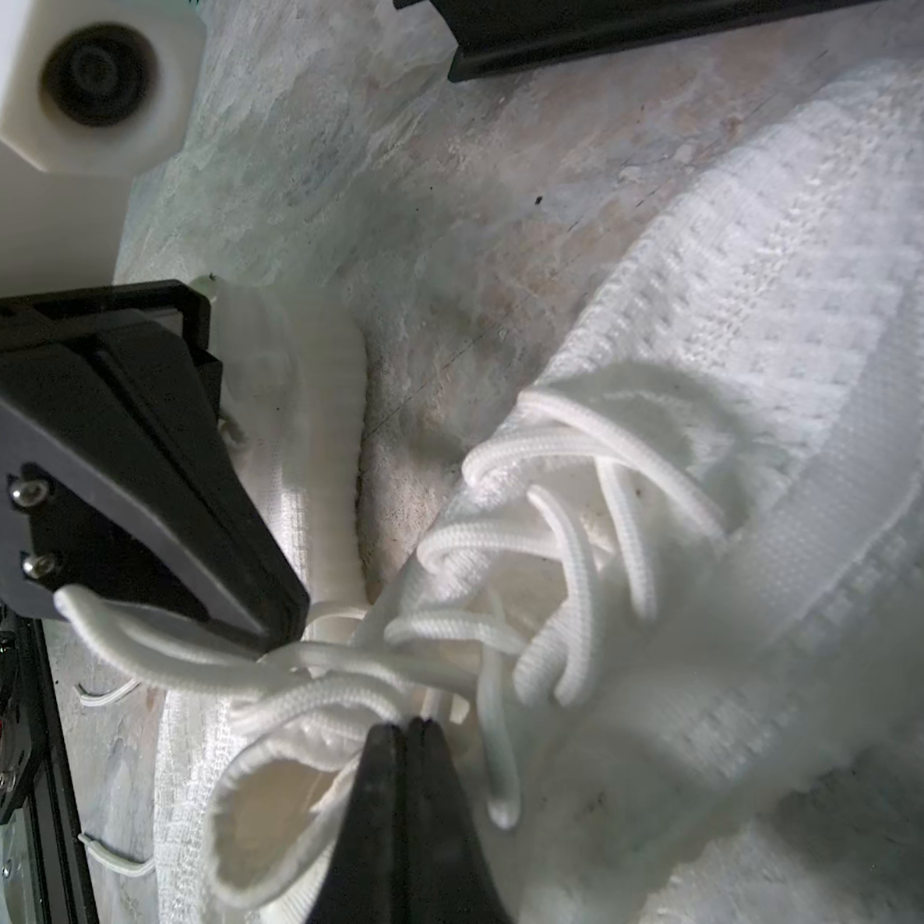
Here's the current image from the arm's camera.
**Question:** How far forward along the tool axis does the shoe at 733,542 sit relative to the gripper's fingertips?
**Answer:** ~1.5cm

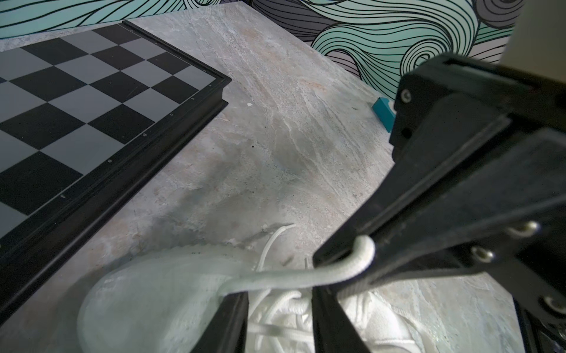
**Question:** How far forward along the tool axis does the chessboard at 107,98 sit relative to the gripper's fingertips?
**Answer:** ~13.8cm

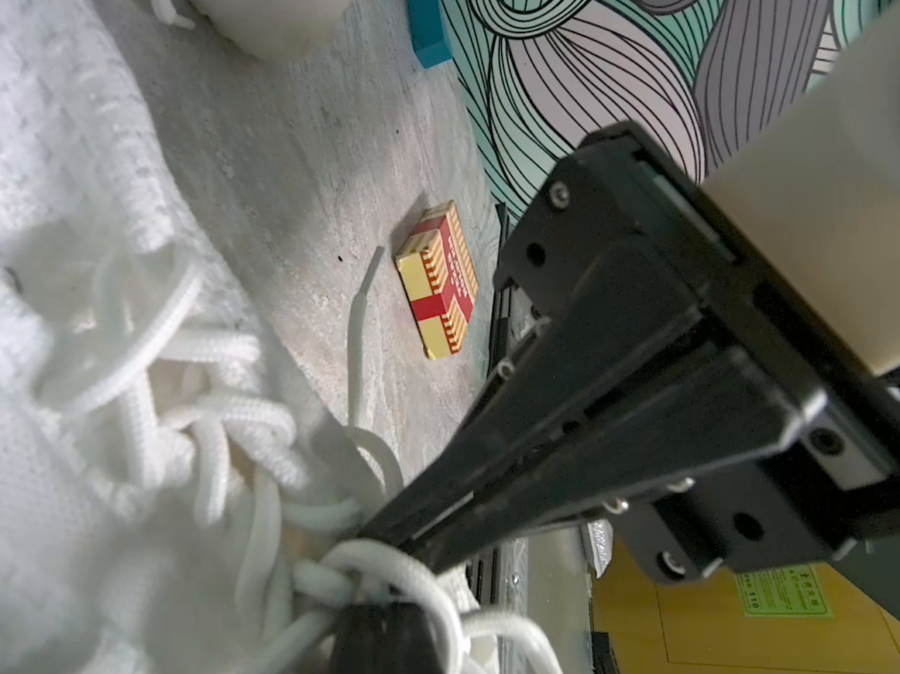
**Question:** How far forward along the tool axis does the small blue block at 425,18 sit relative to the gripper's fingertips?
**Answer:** ~41.7cm

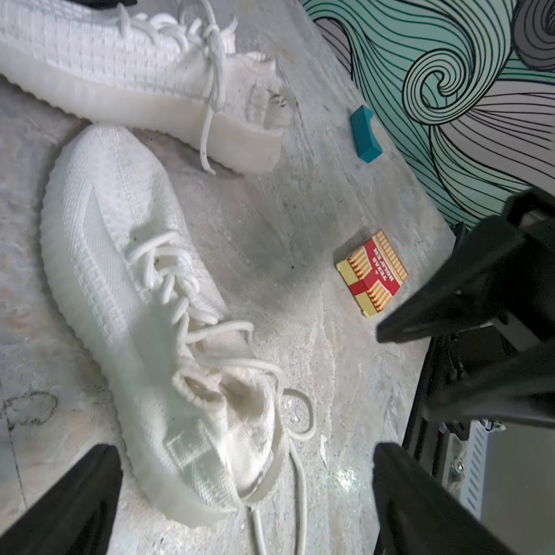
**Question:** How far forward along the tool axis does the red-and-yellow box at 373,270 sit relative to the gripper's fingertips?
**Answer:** ~25.8cm

